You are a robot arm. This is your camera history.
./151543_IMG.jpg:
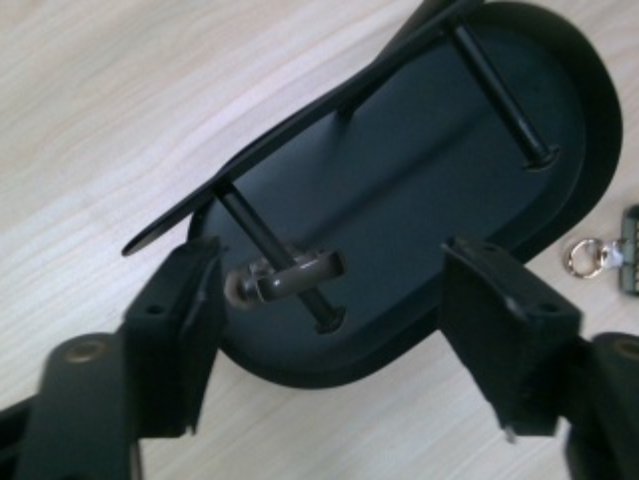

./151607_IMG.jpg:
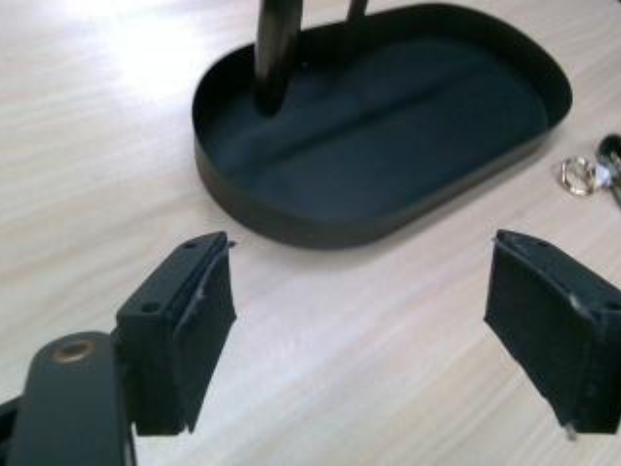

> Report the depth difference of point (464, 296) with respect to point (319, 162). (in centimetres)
-3.7
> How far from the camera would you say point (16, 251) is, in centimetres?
20.7
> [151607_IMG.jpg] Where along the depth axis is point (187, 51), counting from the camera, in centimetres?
31.1
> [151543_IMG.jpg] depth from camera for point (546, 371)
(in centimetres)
7.4
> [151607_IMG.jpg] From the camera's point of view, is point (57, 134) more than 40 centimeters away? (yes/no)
No.
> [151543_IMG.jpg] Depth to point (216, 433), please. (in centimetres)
26.9
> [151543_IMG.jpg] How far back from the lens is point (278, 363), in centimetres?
27.6
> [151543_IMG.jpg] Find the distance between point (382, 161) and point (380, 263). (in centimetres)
6.7
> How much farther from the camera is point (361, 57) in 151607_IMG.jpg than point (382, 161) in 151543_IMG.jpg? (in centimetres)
5.0
